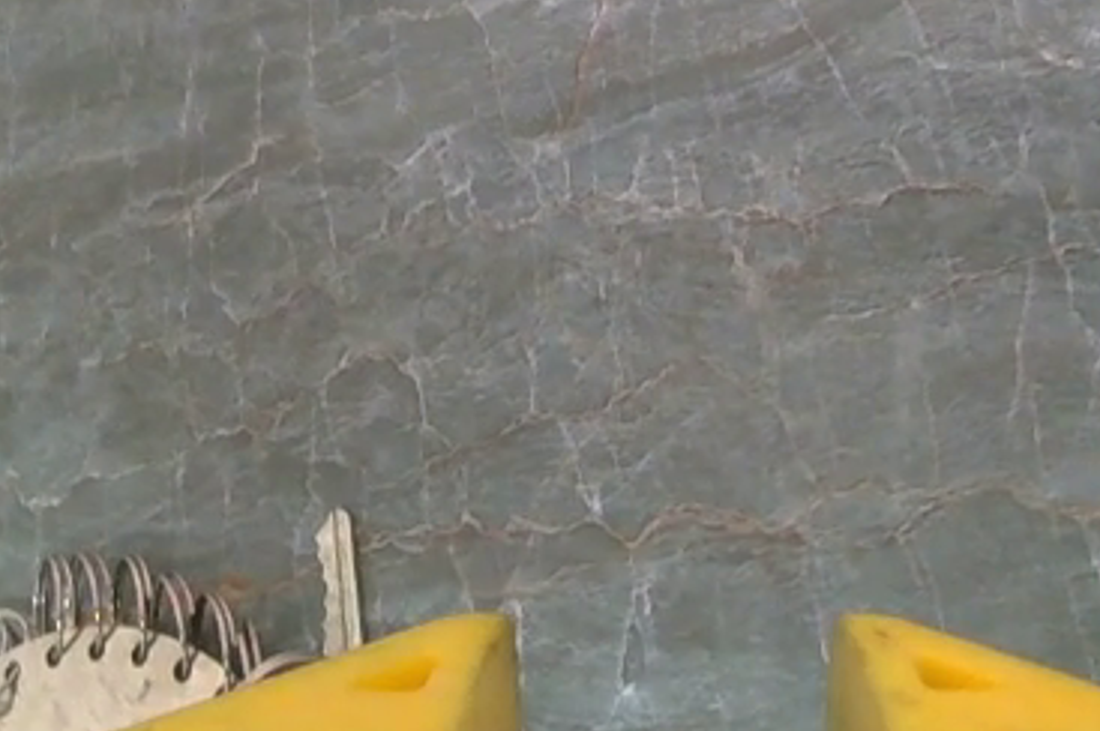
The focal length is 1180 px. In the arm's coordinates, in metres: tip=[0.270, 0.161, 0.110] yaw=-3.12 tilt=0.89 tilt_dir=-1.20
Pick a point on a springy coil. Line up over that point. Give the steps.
Springy coil: pixel (91, 603)
Where the gripper would land: (927, 672)
Error right in the image ≈ -0.169 m
Error up in the image ≈ 0.014 m
Image right, in the arm's axes = (cos(yaw), sin(yaw)) = (cos(-3.12), sin(-3.12)) = (-1.000, -0.022)
Image up, in the arm's axes = (-sin(yaw), cos(yaw)) = (0.022, -1.000)
Move = error right × image right + error up × image up = -0.169 × (-1.000, -0.022) + 0.014 × (0.022, -1.000) = (0.169, -0.010) m
Target = tip + move = (0.270, 0.161) + (0.169, -0.010) = (0.439, 0.151) m
Distance to move = √(0.169² + (-0.010)²) = 0.169 m
Lined up before the move (within 0.02 m)? 0.169 ≥ 0.02, so no
